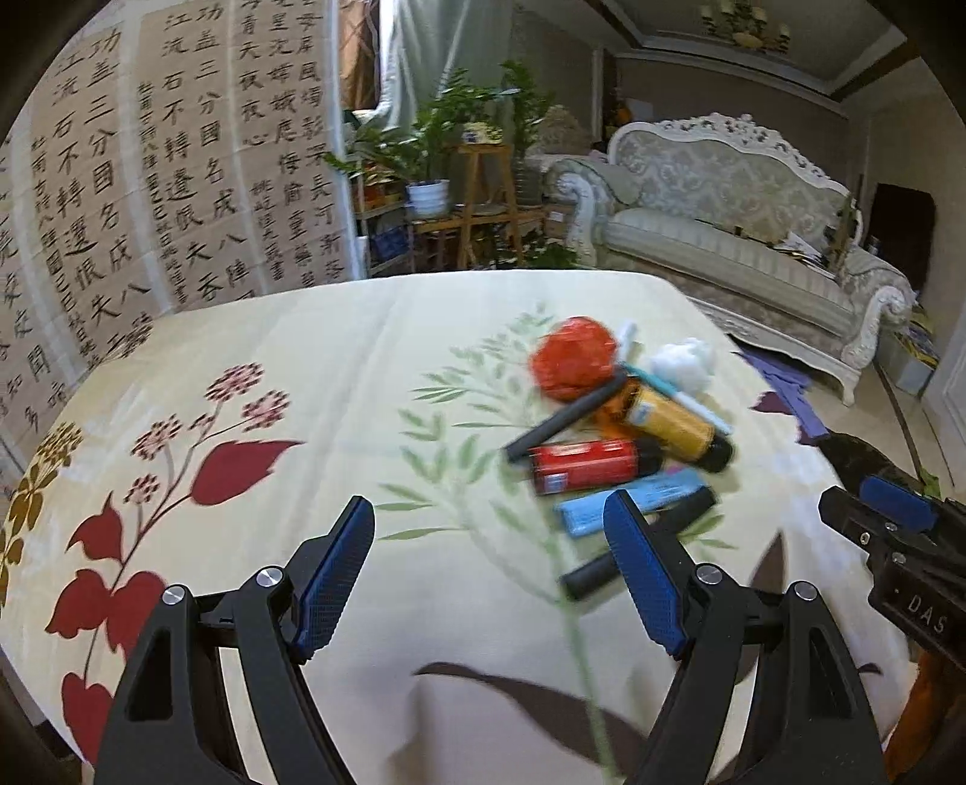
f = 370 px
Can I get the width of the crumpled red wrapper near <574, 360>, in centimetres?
~4.3 centimetres
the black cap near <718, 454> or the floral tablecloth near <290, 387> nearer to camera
the black cap
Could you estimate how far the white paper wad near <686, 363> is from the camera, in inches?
~8.4 inches
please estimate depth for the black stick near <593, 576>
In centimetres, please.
~13.9 centimetres
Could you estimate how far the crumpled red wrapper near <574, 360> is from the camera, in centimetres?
~21.2 centimetres
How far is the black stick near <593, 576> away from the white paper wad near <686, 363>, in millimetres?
~148 millimetres
